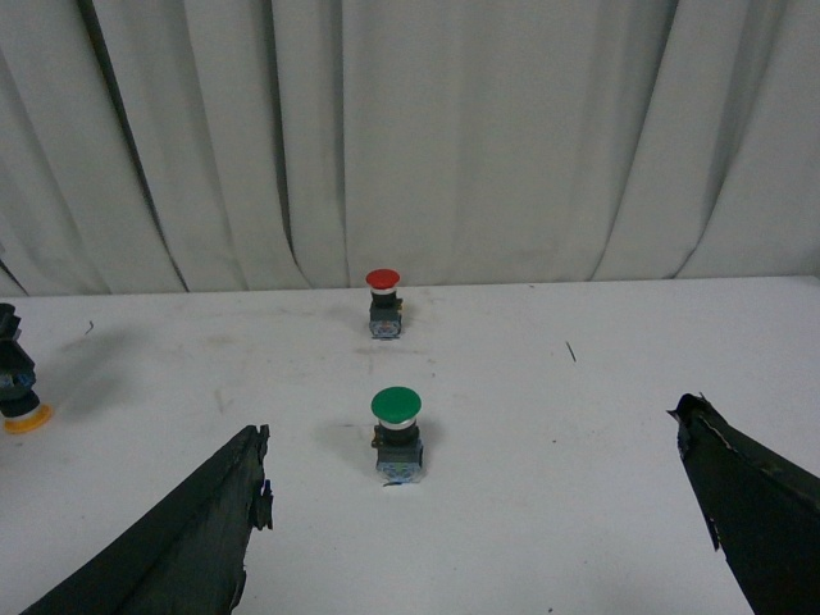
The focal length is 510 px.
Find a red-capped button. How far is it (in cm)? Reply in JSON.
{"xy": [382, 278], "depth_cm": 56.8}
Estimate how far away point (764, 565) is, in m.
0.080
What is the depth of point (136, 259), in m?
0.668
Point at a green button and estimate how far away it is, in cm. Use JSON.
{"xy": [393, 404], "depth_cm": 38.4}
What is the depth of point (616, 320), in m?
0.616
